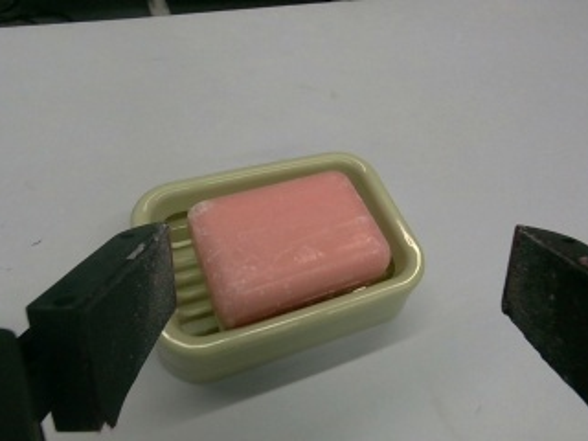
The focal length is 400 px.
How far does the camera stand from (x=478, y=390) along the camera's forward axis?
182 millimetres

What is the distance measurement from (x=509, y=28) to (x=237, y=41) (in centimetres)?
27.0

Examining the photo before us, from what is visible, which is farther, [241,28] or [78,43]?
[241,28]

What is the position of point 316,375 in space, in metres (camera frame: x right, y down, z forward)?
(0.010, 0.069, 0.177)

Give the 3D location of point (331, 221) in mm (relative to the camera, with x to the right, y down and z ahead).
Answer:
(16, 0, 169)

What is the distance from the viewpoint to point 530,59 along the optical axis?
1.171 ft

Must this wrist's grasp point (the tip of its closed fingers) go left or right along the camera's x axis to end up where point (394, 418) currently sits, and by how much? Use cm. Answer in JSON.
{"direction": "right", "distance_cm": 3.2}

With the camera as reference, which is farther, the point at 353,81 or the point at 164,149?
the point at 353,81

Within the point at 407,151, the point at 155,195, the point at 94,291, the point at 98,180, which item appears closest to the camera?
the point at 94,291

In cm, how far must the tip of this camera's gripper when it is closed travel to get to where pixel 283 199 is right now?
6.3

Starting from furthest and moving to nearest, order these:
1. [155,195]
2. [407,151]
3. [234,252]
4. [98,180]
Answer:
[407,151] → [98,180] → [155,195] → [234,252]

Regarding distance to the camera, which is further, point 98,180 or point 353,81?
point 353,81

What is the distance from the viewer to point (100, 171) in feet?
0.741

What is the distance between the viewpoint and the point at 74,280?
0.070m

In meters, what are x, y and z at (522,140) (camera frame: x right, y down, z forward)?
(0.168, -0.059, 0.289)

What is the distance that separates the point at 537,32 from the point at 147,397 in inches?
18.00

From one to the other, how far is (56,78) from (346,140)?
7.73 inches

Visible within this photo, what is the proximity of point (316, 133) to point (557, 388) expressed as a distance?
194 mm

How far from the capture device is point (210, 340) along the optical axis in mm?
149

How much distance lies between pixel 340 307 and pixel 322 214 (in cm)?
4.0

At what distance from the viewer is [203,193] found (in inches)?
7.53

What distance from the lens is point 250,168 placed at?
19.9cm

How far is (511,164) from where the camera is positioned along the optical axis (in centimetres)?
27.3

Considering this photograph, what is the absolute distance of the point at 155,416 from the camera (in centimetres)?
16.1

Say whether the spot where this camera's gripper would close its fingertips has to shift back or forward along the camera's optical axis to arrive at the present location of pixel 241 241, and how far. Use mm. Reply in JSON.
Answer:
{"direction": "forward", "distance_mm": 45}

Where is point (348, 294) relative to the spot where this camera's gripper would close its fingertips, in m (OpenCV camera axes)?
(0.011, 0.024, 0.054)

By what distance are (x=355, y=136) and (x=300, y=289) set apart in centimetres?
14.5
